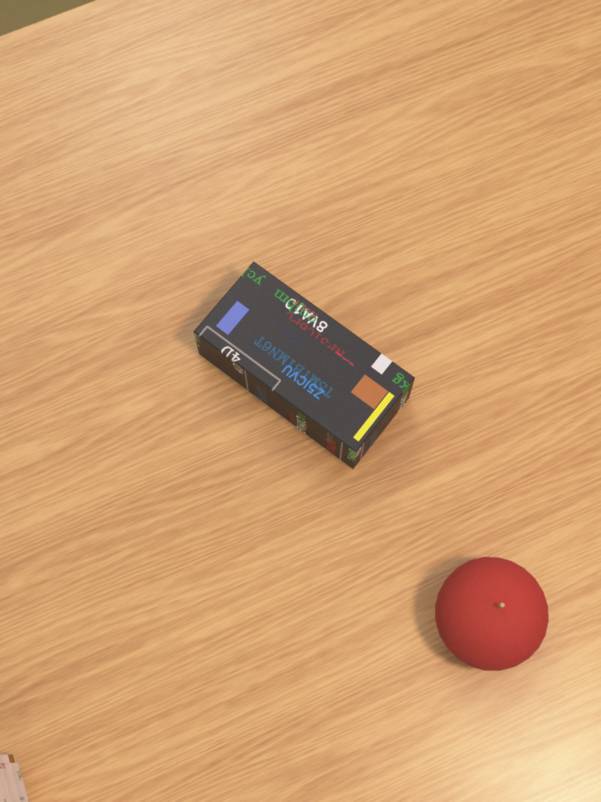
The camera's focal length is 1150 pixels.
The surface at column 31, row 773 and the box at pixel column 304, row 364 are 31.5 centimeters apart.
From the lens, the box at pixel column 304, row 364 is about 76.3 centimeters away.
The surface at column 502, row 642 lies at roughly 69.6 centimeters from the camera.
